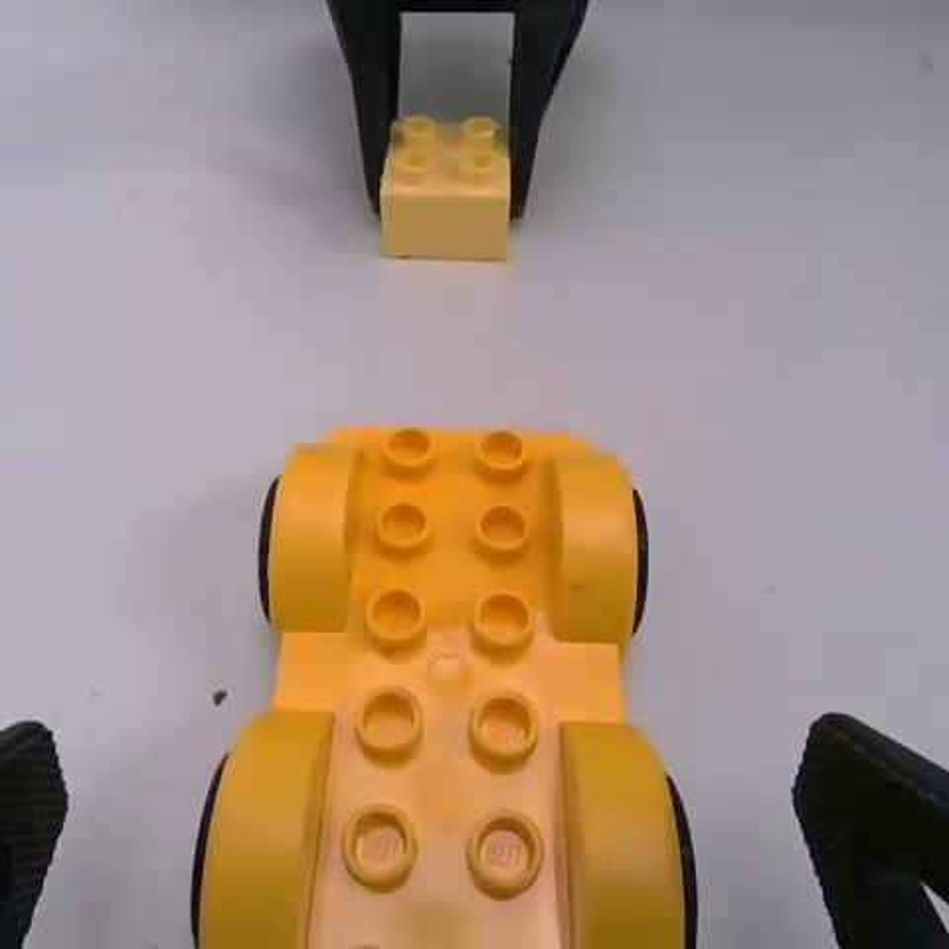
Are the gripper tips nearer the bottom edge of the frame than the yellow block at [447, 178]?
Yes.
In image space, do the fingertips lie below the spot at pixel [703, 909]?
No.
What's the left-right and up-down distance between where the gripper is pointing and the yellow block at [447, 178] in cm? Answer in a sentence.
Slide 0.4 cm to the right and 5.6 cm up.
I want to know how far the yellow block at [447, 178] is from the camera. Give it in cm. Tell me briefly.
About 19.3 cm from the camera.
